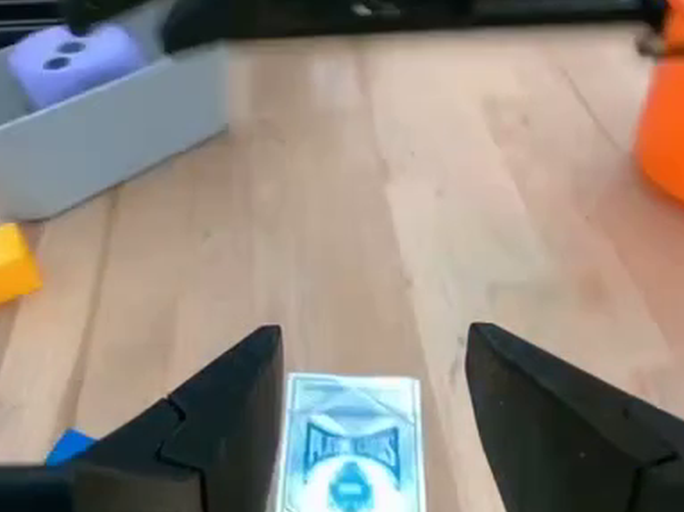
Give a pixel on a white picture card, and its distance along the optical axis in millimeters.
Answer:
[350,457], 266 millimeters

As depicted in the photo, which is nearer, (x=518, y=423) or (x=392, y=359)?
(x=518, y=423)

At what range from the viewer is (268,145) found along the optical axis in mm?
441

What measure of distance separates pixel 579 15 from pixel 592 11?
1.2 centimetres

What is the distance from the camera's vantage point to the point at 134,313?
33.6 centimetres

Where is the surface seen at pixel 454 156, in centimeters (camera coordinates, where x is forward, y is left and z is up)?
(43.9, -8.4, 7.5)

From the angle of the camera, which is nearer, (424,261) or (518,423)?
(518,423)

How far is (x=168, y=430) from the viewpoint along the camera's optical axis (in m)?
0.06

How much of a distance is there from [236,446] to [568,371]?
0.05 m

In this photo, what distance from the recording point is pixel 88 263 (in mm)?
359

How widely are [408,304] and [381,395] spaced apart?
75 mm

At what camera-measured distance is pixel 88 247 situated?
368mm

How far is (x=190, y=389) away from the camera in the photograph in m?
0.08

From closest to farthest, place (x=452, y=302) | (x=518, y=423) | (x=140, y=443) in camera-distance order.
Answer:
1. (x=140, y=443)
2. (x=518, y=423)
3. (x=452, y=302)

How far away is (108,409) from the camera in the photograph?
29.7 cm

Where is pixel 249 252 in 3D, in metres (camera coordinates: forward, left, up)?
(0.370, 0.060, 0.002)

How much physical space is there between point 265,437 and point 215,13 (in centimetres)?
12.8

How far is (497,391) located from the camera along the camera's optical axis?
0.299 feet
